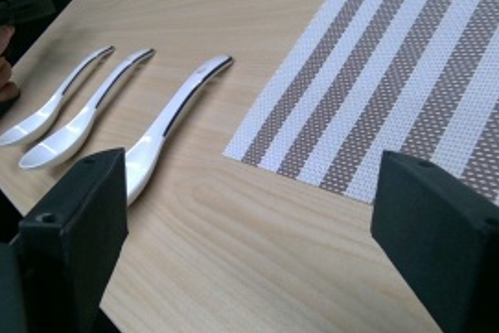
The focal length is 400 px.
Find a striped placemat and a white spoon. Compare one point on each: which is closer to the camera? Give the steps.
Striped placemat: at (440, 67), depth ≈ 15.9 cm
White spoon: at (56, 149), depth ≈ 28.5 cm
Compare the depths: 15.9 < 28.5
Closer to the camera: striped placemat
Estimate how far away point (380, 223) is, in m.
0.097
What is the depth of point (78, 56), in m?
0.432
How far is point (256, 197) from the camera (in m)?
0.174
